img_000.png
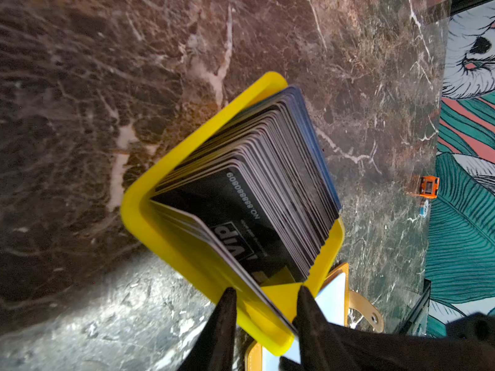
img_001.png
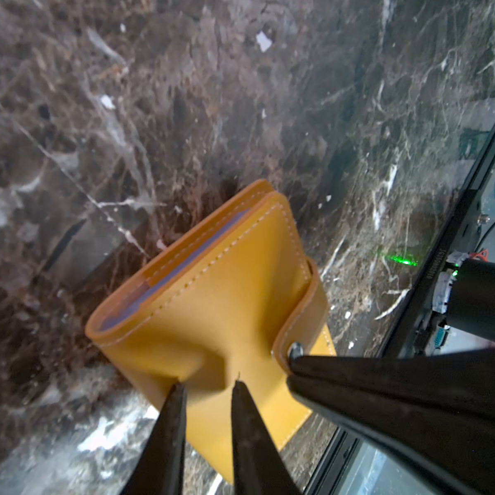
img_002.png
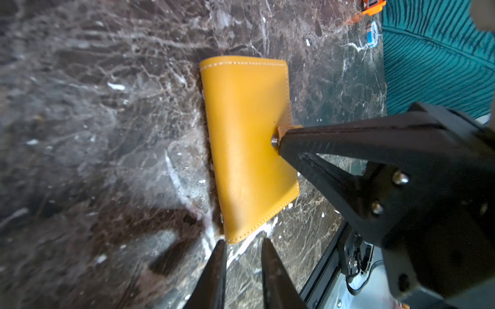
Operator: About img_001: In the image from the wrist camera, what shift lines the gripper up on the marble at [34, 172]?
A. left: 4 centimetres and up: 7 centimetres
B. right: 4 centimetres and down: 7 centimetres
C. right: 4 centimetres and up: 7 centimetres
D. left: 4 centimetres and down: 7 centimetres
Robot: A
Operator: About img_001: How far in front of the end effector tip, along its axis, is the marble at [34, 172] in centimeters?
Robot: 1 centimetre
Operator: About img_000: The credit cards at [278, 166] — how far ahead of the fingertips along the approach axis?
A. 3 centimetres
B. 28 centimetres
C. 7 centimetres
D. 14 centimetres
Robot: A
